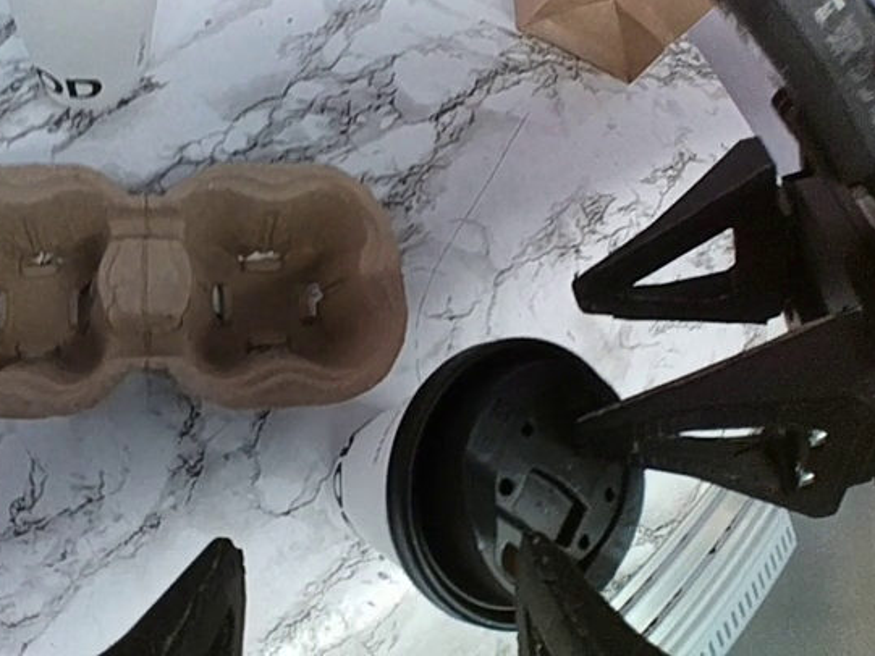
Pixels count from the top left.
Question: Does a move to the right take the gripper away from the brown cardboard cup carrier at (251,283)? Answer yes or no.
Answer: Yes

Question: Should the gripper move to the right or to the left in order to pull away from the lidless white cup at (84,13)?
Answer: right

Question: is the lidless white cup at (84,13) down or up from the brown cardboard cup carrier at (251,283) in the frame
Answer: up

